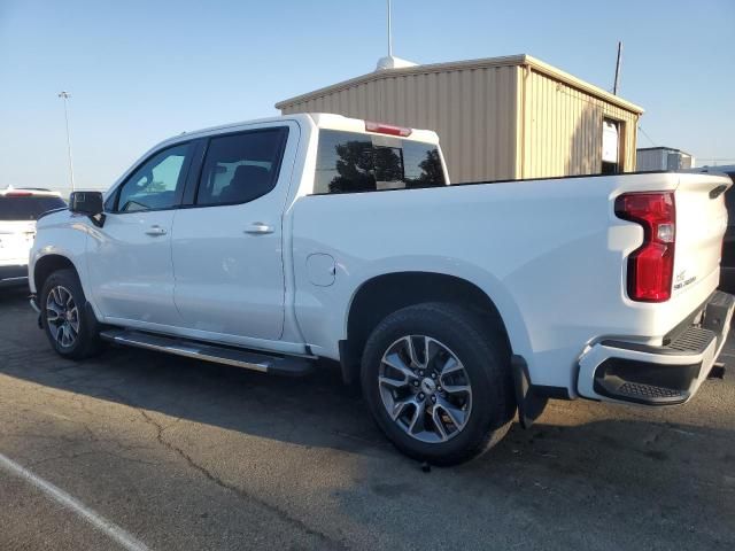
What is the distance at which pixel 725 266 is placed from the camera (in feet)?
19.1

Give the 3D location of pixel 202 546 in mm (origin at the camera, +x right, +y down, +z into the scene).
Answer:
(-710, 1170, 2557)

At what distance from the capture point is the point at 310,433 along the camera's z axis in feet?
12.3

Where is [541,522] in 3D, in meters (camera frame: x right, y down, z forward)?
(0.79, 1.12, 2.69)

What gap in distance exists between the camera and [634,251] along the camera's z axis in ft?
8.32

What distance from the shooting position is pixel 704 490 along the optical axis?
9.69 ft

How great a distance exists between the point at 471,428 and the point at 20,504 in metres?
2.27

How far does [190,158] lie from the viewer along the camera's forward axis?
4504mm

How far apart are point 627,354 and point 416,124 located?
8109 mm

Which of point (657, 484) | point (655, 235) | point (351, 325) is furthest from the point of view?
point (351, 325)

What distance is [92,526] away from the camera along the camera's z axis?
8.93 feet

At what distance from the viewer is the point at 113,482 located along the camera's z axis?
3.13 m

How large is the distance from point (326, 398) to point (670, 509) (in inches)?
93.8

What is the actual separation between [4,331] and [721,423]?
24.0ft

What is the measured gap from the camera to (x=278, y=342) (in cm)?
391

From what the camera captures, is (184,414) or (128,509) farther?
(184,414)

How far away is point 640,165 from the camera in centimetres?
2292

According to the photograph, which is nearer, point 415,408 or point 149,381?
point 415,408

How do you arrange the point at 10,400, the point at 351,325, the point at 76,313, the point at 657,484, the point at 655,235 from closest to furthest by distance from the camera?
the point at 655,235
the point at 657,484
the point at 351,325
the point at 10,400
the point at 76,313

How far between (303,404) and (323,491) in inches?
51.9

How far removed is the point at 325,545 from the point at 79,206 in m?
3.63

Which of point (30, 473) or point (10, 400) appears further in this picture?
point (10, 400)

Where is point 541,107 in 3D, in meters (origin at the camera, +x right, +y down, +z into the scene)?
(2.92, -2.83, 9.97)
